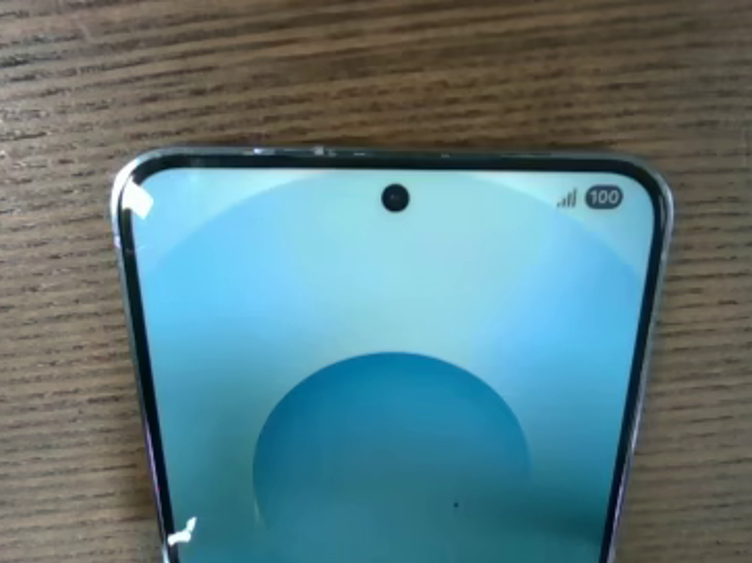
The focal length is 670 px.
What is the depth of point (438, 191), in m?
0.09
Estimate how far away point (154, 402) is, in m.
0.10
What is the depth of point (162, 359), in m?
0.09
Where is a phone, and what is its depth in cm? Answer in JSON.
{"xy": [390, 301], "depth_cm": 9.0}
